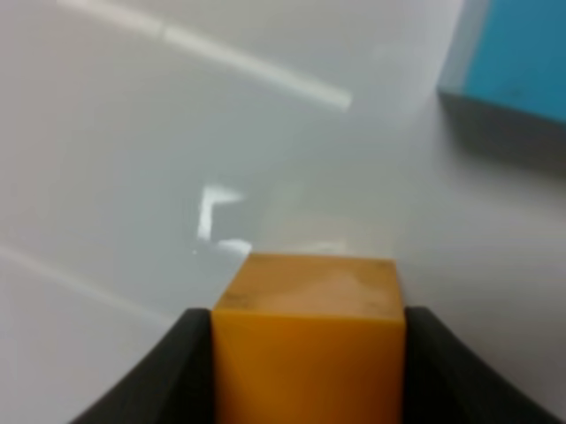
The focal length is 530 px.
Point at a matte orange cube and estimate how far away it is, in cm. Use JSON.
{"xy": [309, 327], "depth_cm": 10.3}
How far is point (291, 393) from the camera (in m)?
0.106
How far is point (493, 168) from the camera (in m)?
0.138
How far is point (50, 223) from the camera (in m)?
0.164
